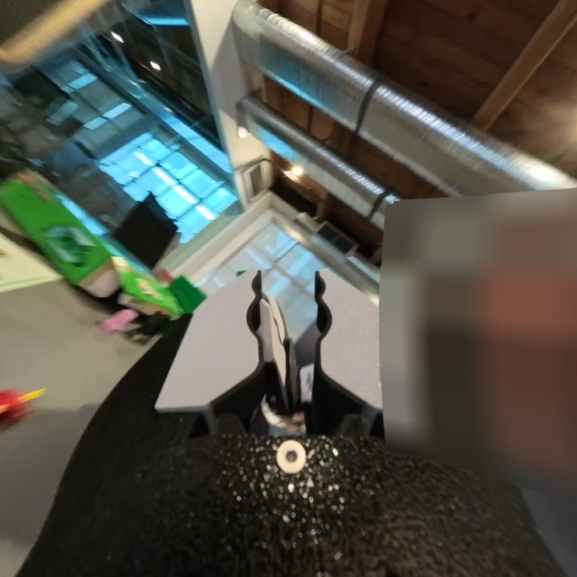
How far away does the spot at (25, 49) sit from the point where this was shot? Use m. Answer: 0.28 m
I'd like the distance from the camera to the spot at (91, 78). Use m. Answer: 4.77 m
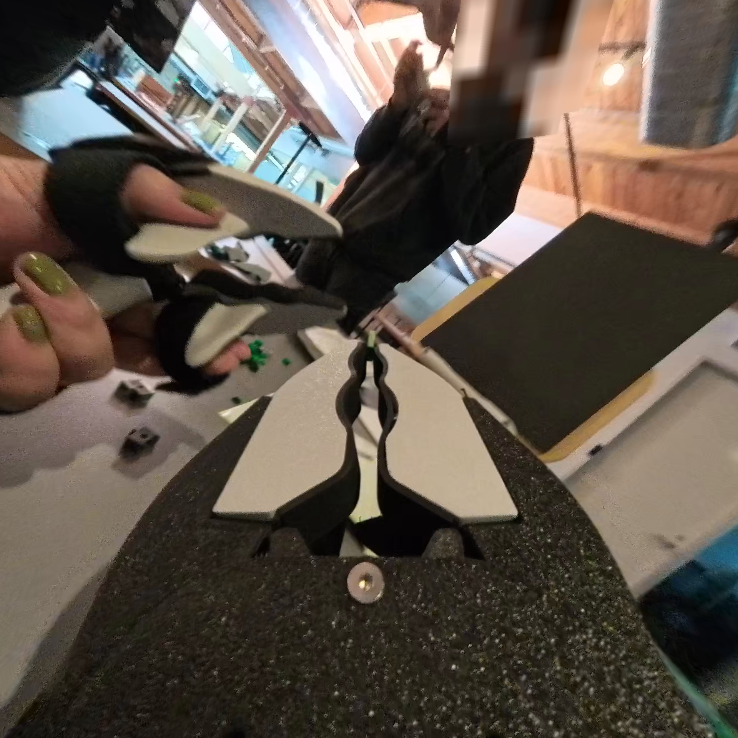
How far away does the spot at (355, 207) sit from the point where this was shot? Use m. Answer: 1.03 m
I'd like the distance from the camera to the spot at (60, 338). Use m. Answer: 0.11 m
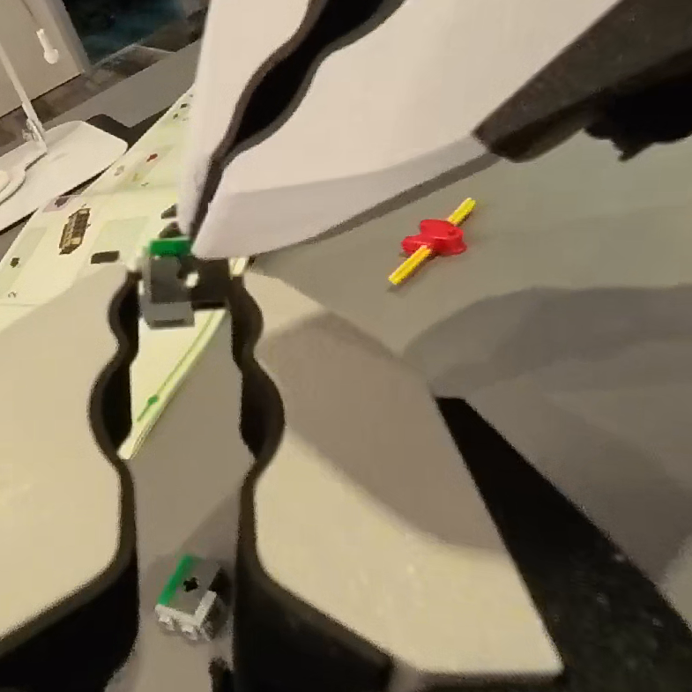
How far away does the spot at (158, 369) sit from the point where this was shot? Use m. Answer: 0.28 m
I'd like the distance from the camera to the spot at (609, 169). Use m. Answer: 0.31 m
